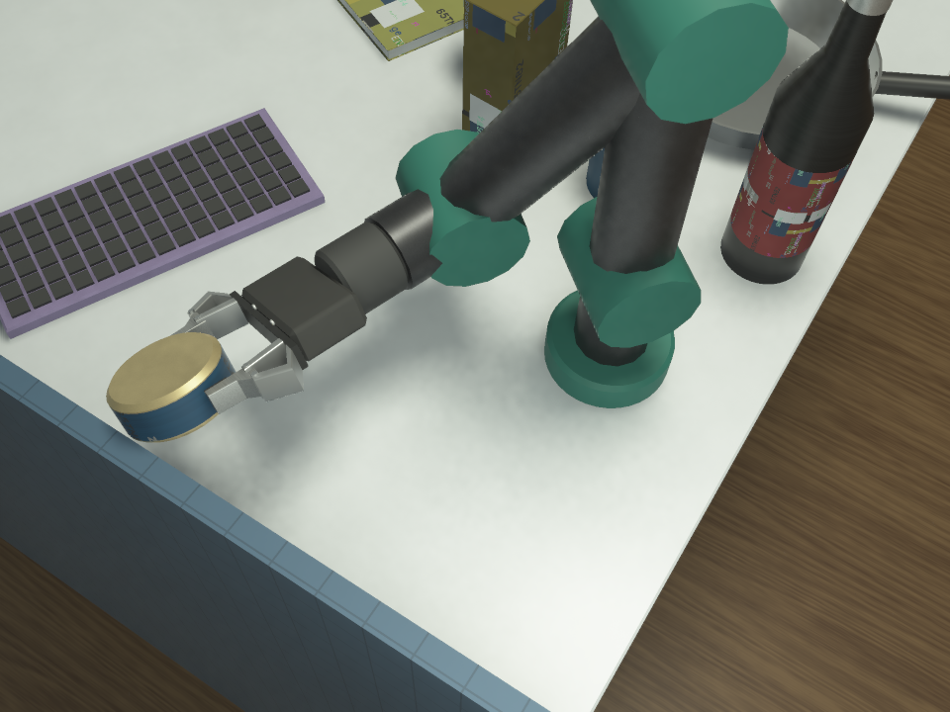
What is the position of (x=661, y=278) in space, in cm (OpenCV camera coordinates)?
(13.2, -5.5, 72.9)

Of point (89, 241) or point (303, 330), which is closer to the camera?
point (303, 330)

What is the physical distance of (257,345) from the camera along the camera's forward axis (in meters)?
0.888

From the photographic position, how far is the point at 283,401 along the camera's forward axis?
0.859 metres

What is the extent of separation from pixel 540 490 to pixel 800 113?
0.351 m

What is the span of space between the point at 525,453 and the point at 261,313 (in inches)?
9.62

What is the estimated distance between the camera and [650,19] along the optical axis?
537mm

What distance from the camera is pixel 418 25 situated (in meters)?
1.080

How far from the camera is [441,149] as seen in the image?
2.544ft

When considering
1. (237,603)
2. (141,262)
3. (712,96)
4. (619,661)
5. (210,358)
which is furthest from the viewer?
(141,262)

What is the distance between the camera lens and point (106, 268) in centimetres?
90.6

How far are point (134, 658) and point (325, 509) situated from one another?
38.21 inches

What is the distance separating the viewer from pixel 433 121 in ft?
3.376

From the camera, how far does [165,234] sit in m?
0.930

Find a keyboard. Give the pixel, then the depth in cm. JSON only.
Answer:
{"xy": [146, 219], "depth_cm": 93.5}

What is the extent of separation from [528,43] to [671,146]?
0.972ft

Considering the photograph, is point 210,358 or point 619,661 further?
point 619,661

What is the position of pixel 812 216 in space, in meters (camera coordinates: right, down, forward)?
(0.280, -0.116, 0.853)
